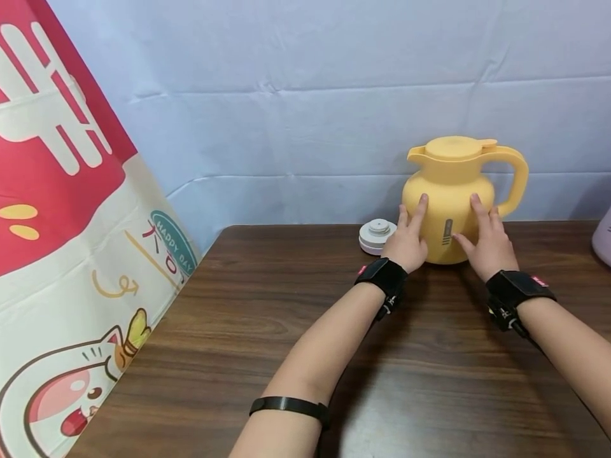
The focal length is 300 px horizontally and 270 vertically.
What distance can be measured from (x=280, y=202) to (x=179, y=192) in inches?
9.31

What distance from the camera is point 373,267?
1.438ft

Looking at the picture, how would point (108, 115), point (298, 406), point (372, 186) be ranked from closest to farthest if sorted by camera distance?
point (298, 406)
point (108, 115)
point (372, 186)

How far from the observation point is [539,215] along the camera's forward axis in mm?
637

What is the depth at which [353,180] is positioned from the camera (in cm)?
66.1

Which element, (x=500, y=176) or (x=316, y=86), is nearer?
(x=316, y=86)

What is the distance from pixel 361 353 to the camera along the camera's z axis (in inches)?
19.25

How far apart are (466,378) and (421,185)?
1.110ft

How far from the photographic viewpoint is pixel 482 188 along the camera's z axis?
18.84 inches

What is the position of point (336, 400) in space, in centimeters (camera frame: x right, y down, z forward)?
(4.5, 27.4, 43.5)

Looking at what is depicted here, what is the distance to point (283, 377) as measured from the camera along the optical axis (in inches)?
12.66

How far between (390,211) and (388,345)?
337mm

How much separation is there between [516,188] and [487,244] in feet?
0.449

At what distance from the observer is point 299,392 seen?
30.9 cm

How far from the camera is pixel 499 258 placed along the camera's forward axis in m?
0.423

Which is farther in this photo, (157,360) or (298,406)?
(157,360)

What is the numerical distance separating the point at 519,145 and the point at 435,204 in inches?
8.76

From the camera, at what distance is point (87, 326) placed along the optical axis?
49.5 centimetres

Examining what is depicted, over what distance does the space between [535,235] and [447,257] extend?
27.4cm

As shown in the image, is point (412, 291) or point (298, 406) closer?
point (298, 406)

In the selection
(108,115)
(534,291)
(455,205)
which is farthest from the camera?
(108,115)

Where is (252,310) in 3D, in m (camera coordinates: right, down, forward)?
(-0.101, 0.177, 0.604)

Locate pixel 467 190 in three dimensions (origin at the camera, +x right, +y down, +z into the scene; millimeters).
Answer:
(265, -71, 478)
